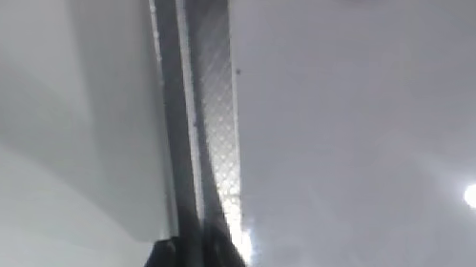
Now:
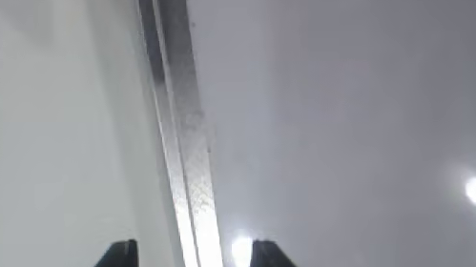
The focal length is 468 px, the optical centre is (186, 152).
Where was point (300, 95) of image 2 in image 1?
[373, 149]
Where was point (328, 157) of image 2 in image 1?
[399, 224]
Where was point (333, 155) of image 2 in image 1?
[405, 222]
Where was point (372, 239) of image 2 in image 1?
out of view
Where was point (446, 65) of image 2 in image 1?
out of view
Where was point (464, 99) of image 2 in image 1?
out of view
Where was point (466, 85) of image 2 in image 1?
out of view
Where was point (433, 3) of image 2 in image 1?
out of view
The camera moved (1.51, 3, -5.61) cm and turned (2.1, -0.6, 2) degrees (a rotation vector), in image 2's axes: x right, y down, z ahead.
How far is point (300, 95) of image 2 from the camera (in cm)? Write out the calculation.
Same point in image 1: (373, 149)
Lens distortion: small
With the camera's turn undone = (373, 149) rotated by (-2.1, 0.6, -2) degrees = (379, 160)
Parallax in x = 379 − 300 = 79 px
Pixels from centre = 379 − 186 = 193 px
Depth = (focal length × move right − pixels from centre × move ahead) ÷ parallax = (468 × 1.51 − 193 × (-5.61)) ÷ 79 = (706.68 − (-1082.73)) ÷ 79 = 1789.41 ÷ 79 = 22.7 cm
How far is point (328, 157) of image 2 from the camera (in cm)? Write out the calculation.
Same point in image 1: (399, 224)
Lens distortion: small
With the camera's turn undone = (399, 224) rotated by (-2.1, 0.6, -2) degrees = (409, 234)
Parallax in x = 409 − 328 = 81 px
Pixels from centre = 409 − 186 = 223 px
Depth = (focal length × move right − pixels from centre × move ahead) ÷ parallax = (468 × 1.51 − 223 × (-5.61)) ÷ 81 = (706.68 − (-1251.03)) ÷ 81 = 1957.71 ÷ 81 = 24.2 cm
